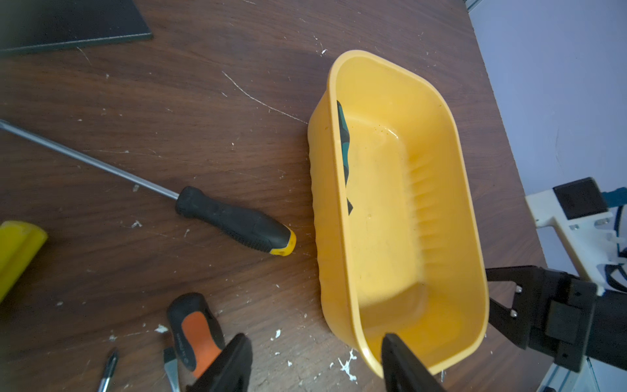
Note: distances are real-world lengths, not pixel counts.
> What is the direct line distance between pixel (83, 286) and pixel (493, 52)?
75.7 cm
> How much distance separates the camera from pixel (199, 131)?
17.6 cm
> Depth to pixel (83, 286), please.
12.9 cm
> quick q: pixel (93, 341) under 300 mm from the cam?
yes
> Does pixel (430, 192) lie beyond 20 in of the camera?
no
